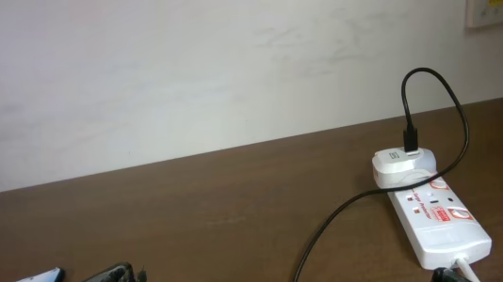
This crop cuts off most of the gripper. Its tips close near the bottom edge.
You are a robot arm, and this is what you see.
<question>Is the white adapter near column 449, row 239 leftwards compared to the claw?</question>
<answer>no</answer>
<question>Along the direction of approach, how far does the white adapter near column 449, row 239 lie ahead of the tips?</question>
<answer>Approx. 16.1 cm.</answer>
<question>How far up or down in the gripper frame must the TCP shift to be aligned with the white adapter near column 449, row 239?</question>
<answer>Down 10.7 cm.</answer>
